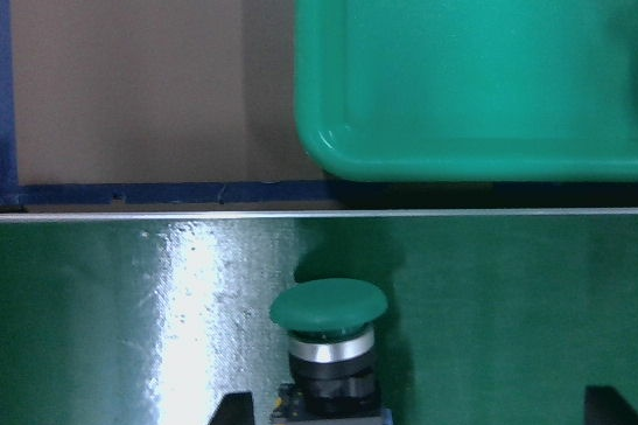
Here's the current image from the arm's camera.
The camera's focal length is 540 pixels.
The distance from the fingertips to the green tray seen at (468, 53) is 168 millimetres.
